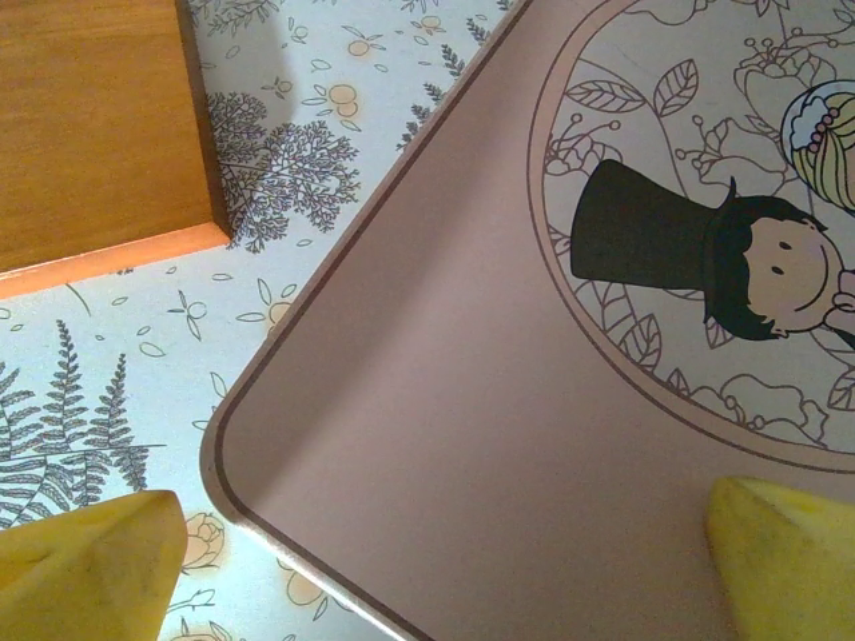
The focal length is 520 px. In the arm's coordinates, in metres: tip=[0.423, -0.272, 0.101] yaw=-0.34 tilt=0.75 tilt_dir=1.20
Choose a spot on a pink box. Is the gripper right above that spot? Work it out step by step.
Pink box: pixel (441, 441)
Spot straight below the gripper: (442, 511)
Offset right in the picture: about 0.000 m
Offset up in the picture: about 0.013 m
Picture right, in the arm's axes = (cos(yaw), sin(yaw)) = (cos(-0.34), sin(-0.34)) = (0.943, -0.333)
Picture up, in the arm's axes = (-sin(yaw), cos(yaw)) = (0.333, 0.943)
Move = offset right * picture right + offset up * picture up = 0.000 * (0.943, -0.333) + 0.013 * (0.333, 0.943) = (0.004, 0.012) m
New position = tip + move = (0.423, -0.272) + (0.004, 0.012) = (0.427, -0.260) m
Distance to move = sqrt(0.004^2 + 0.012^2) = 0.013 m
Lined up (within 0.02 m)? 0.013 < 0.02, so yes
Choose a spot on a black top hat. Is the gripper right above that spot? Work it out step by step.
Black top hat: pixel (653, 242)
Spot straight below the gripper: (442, 511)
Offset right in the picture: about 0.044 m
Offset up in the picture: about 0.052 m
Picture right, in the arm's axes = (cos(yaw), sin(yaw)) = (cos(-0.34), sin(-0.34)) = (0.943, -0.333)
Picture up, in the arm's axes = (-sin(yaw), cos(yaw)) = (0.333, 0.943)
Move = offset right * picture right + offset up * picture up = 0.044 * (0.943, -0.333) + 0.052 * (0.333, 0.943) = (0.059, 0.034) m
New position = tip + move = (0.423, -0.272) + (0.059, 0.034) = (0.482, -0.238) m
Distance to move = sqrt(0.059^2 + 0.034^2) = 0.068 m
Lined up (within 0.02 m)? 0.068 >= 0.02, so no
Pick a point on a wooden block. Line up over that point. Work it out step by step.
Wooden block: pixel (94, 120)
Spot straight below the gripper: (442, 511)
Offset right in the picture: about -0.126 m
Offset up in the picture: about 0.135 m
Picture right, in the arm's axes = (cos(yaw), sin(yaw)) = (cos(-0.34), sin(-0.34)) = (0.943, -0.333)
Picture up, in the arm's axes = (-sin(yaw), cos(yaw)) = (0.333, 0.943)
Move = offset right * picture right + offset up * picture up = -0.126 * (0.943, -0.333) + 0.135 * (0.333, 0.943) = (-0.074, 0.169) m
New position = tip + move = (0.423, -0.272) + (-0.074, 0.169) = (0.349, -0.103) m
Distance to move = sqrt((-0.074)^2 + 0.169^2) = 0.184 m
Lined up already (within 0.02 m)? 0.184 >= 0.02, so no
